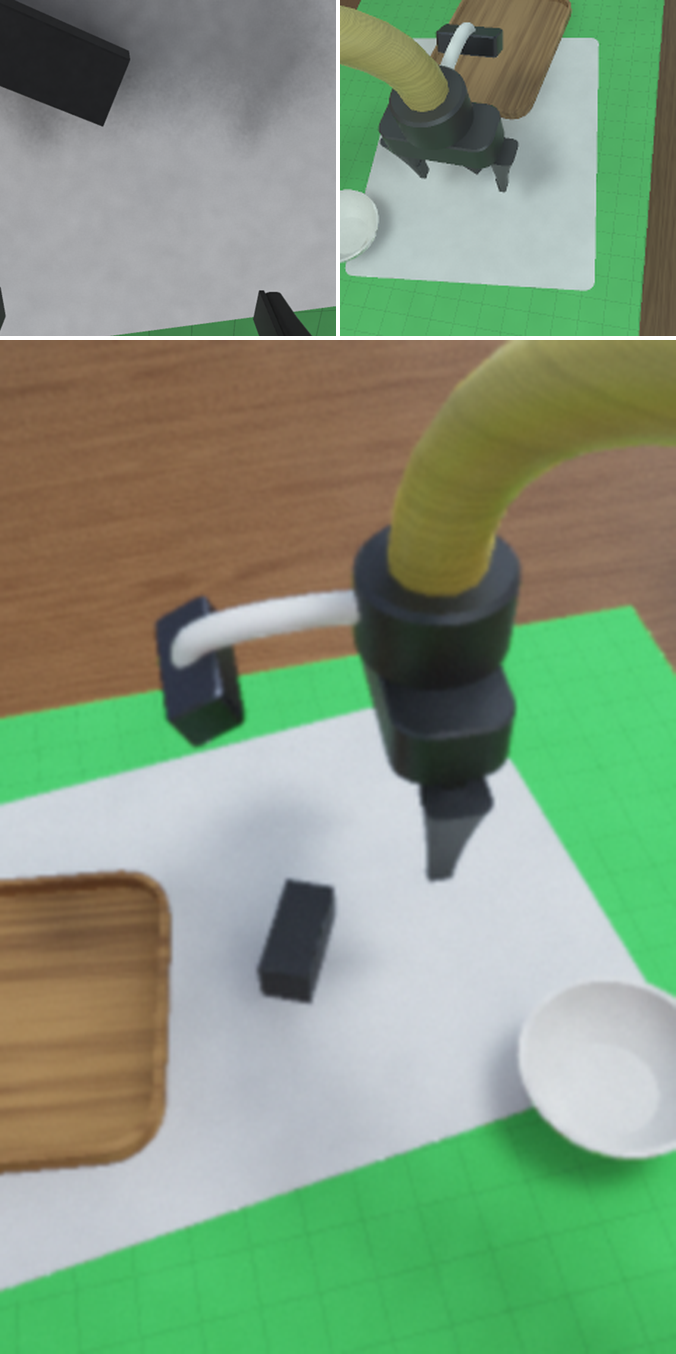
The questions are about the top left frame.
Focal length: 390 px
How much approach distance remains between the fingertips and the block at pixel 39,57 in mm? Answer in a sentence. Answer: That'd be 48 millimetres.
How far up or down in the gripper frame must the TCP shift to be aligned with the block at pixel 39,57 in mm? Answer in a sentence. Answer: Go 78 millimetres up.
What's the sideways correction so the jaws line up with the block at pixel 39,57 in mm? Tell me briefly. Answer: Probably 35 millimetres left.
